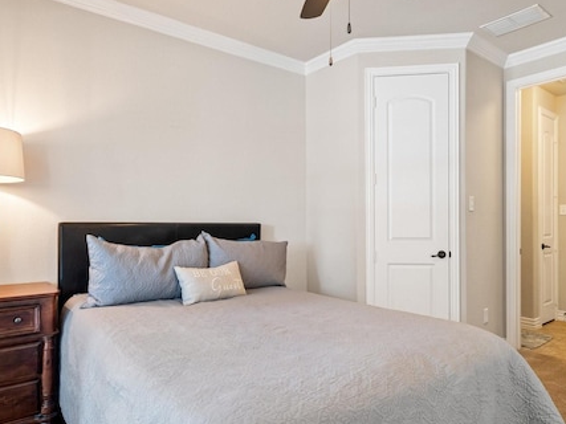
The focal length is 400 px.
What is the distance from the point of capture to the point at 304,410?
1037 millimetres

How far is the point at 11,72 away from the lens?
2.36 metres

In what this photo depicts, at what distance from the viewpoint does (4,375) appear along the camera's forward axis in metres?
1.93

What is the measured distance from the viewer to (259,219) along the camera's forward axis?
3505 millimetres

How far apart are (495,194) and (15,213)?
3737 millimetres

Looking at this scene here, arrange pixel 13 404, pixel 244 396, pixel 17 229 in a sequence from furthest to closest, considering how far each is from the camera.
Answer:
pixel 17 229, pixel 13 404, pixel 244 396

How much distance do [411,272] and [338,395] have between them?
7.83 ft

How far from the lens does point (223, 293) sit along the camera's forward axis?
2.37 meters

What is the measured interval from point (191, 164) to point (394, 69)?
1.83m

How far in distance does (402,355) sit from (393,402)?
0.26m

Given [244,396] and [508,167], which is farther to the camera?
[508,167]

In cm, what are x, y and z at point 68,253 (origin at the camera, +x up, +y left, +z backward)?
(-26, 134, -244)

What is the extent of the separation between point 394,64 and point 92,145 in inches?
95.9

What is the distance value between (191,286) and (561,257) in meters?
4.47

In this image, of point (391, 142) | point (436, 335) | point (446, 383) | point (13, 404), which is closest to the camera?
point (446, 383)

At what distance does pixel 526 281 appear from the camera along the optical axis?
14.7 feet

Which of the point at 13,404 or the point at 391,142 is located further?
the point at 391,142

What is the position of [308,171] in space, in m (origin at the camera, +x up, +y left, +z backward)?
(0.38, -0.23, -3.85)

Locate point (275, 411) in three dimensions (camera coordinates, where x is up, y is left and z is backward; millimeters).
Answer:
(-512, 22, -1013)

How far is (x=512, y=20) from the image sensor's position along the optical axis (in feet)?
10.1

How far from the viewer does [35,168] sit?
2.41 m

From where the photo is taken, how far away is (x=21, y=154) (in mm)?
2141

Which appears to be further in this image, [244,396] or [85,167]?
[85,167]
